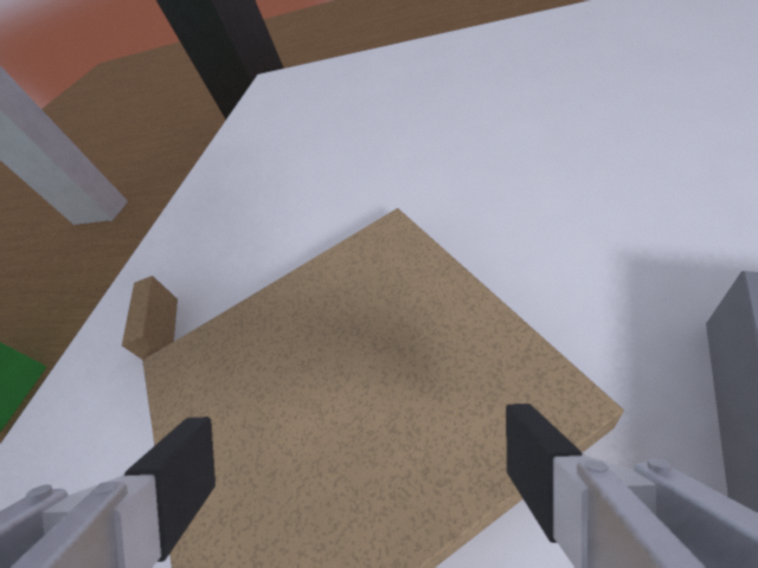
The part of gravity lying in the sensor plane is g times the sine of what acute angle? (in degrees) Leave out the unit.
42
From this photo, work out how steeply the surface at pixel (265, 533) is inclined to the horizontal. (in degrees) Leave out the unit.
0
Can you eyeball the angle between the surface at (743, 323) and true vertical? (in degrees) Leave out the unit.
0
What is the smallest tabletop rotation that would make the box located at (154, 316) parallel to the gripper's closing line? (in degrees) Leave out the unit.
76
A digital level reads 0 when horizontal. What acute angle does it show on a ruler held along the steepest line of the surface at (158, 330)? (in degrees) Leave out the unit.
90
